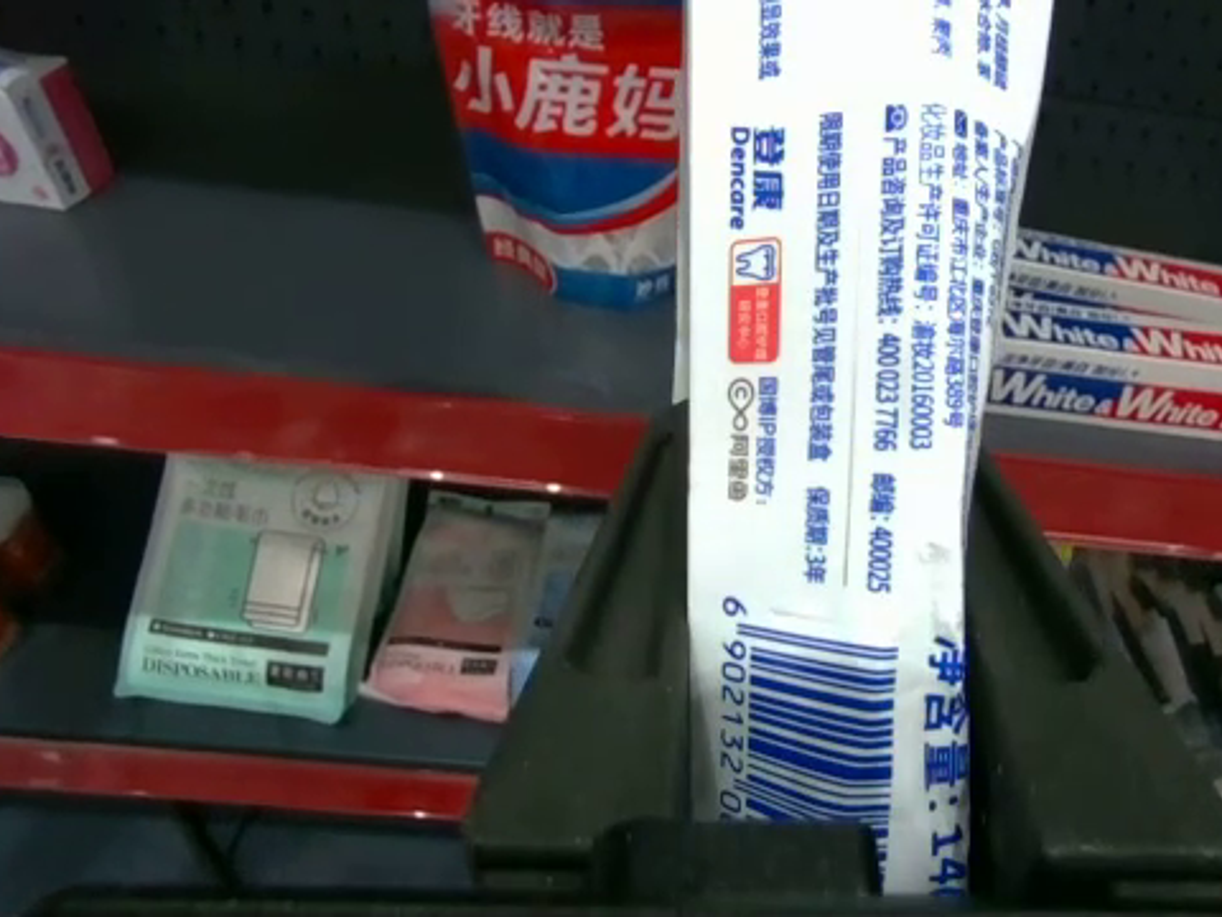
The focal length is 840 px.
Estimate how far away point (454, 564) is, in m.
0.761
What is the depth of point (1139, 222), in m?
0.570
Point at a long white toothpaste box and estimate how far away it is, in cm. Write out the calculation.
Position in the image: (1106, 368)
Edges: (1153, 431), (1169, 322)
Span in pixels = sqrt((1169 - 1153)**2 + (431 - 322)**2) = 110 px
True span ~ 5.1 cm
Depth = focal length * true span / span in pixels = 840 * 5.1 / 110 = 38.9 cm
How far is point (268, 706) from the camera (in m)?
0.673
